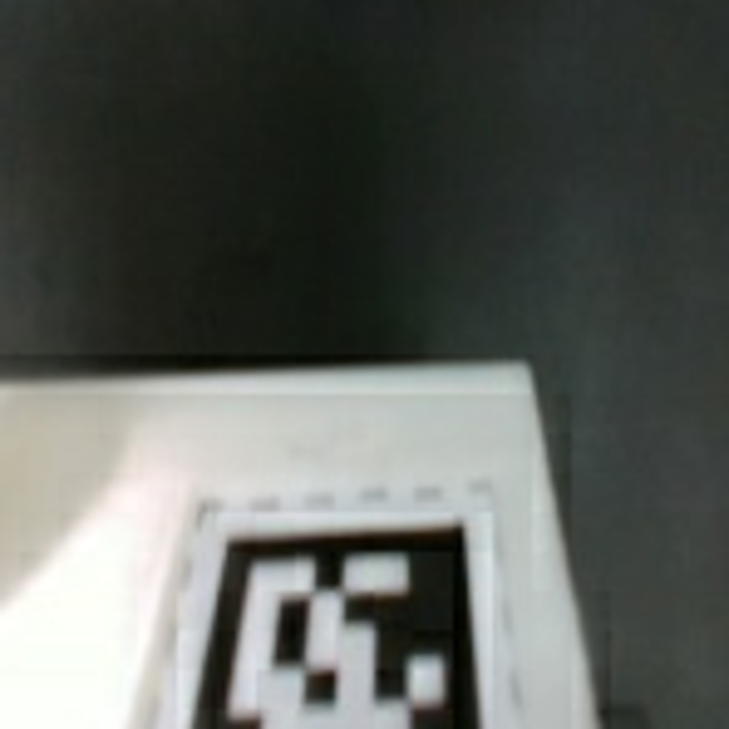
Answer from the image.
Q1. Measure how far pixel (298,105) and pixel (593,293) are from each other. Use m. Digits only.
A1. 0.053

Q2. What depth would a depth sensor at the camera report for pixel (682,199)? Use m. Digits only.
A2. 0.126

Q3. depth of pixel (76,150)
Use m. Digits only.
A3. 0.127

Q4. What's the depth to pixel (470,243)? Use m. Digits only.
A4. 0.129

Q5. Measure pixel (155,248) to pixel (120,263), straight line. Use m. Digits only.
A5. 0.006

Q6. How far does the camera sit from pixel (155,248)? Use m. Digits only.
A6. 0.131

Q7. Distance from pixel (76,150) to pixel (470,243)? Use m. Digits only.
A7. 0.064

Q8. For this image, determine the depth of pixel (298,105). Use m. Digits only.
A8. 0.124

